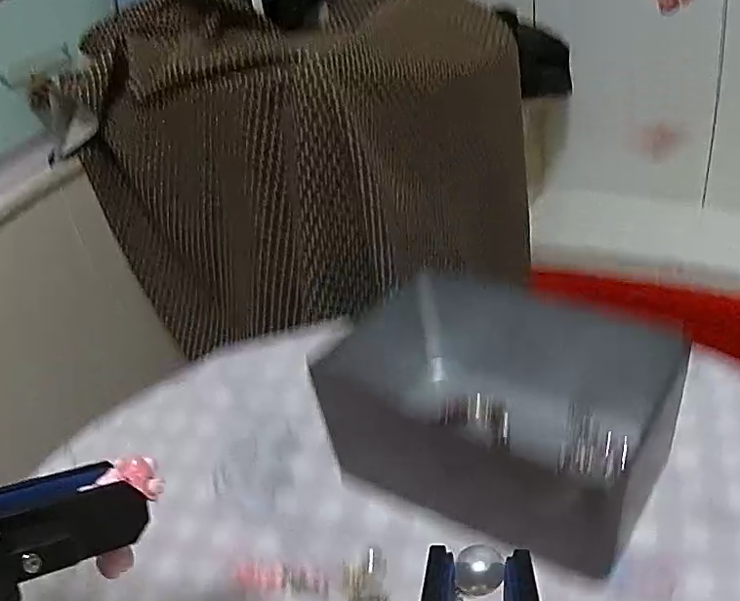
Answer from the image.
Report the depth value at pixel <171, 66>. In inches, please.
29.5 inches.

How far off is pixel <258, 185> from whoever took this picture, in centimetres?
73.2 centimetres.

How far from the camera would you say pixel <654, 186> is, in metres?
1.234 metres.

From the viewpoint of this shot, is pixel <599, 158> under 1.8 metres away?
Yes.

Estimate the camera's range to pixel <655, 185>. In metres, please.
1.229 metres.

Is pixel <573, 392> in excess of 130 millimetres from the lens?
Yes.

